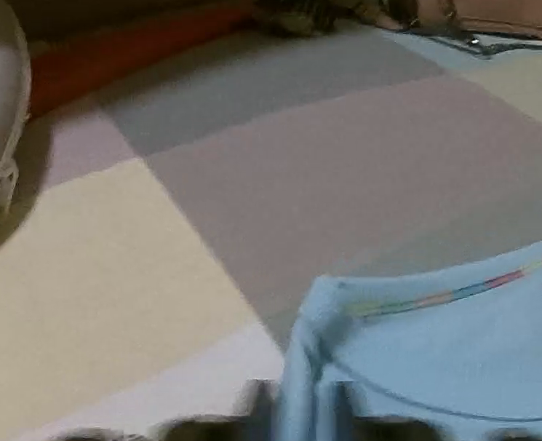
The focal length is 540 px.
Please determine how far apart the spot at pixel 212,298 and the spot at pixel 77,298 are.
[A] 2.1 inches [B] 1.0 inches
[A]
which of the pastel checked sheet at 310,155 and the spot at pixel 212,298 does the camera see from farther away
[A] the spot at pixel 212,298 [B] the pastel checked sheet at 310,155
[B]
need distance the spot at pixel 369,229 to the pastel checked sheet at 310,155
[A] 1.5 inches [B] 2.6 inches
[B]
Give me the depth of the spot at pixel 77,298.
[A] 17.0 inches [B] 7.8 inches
[B]
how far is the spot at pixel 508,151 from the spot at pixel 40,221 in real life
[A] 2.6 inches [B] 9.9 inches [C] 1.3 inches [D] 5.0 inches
[B]
